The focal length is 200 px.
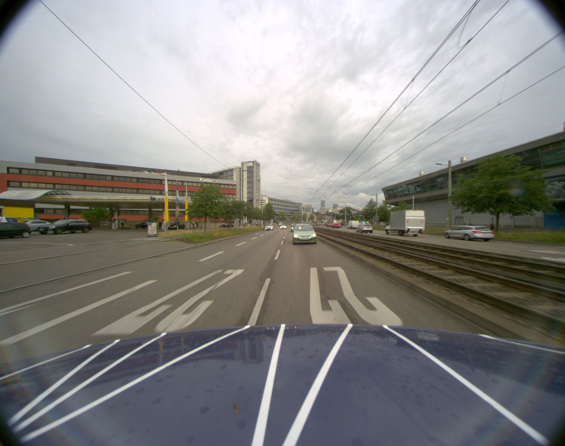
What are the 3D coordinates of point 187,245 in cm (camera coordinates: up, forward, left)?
(-162, 1577, 763)

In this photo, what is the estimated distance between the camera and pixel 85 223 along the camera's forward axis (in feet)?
79.7

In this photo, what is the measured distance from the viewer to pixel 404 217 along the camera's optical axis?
24475mm

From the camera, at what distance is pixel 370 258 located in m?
8.66

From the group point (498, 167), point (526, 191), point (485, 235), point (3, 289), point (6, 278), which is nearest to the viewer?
point (3, 289)

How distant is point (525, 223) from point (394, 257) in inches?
2046

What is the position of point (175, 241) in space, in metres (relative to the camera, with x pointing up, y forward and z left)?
(-1.47, 17.74, 9.69)

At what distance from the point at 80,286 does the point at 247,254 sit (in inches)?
261

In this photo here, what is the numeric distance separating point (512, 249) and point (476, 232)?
21.6 ft

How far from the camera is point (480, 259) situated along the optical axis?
8.53 metres

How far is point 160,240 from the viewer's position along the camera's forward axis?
706 inches

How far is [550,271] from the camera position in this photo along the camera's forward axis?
6.20 meters

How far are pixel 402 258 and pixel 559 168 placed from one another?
45.9 meters

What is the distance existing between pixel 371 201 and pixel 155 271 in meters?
73.3

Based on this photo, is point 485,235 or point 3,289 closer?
point 3,289

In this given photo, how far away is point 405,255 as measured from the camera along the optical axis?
958cm

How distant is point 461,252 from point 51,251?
73.5 feet

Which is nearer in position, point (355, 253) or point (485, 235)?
point (355, 253)

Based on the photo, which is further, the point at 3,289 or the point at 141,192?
the point at 141,192

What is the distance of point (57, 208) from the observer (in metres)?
63.7

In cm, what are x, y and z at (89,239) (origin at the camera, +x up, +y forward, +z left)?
(-131, 1780, 1743)

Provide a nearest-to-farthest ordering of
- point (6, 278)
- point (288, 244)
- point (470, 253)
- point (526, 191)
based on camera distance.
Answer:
point (6, 278)
point (470, 253)
point (288, 244)
point (526, 191)

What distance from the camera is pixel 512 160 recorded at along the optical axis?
76.1ft
